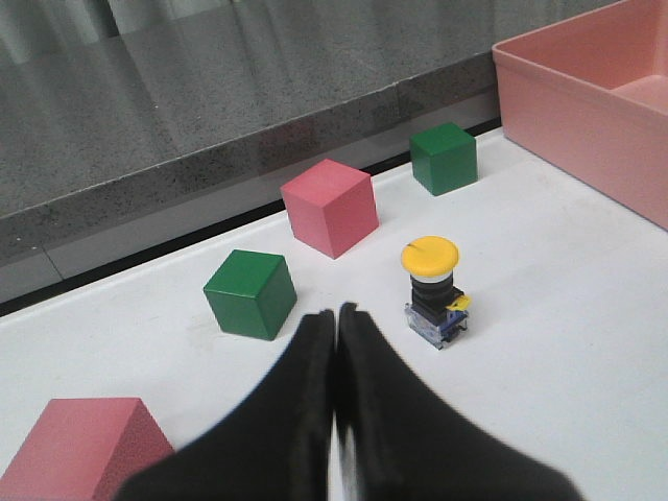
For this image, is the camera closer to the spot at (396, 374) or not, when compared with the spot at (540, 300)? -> yep
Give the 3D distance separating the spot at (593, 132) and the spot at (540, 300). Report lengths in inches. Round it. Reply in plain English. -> Somewhere around 6 inches.
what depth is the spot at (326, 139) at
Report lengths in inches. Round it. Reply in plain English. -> 21 inches.
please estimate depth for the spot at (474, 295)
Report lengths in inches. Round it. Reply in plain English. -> Maybe 16 inches.
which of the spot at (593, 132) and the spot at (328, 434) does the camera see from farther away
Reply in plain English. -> The spot at (593, 132) lies farther out.
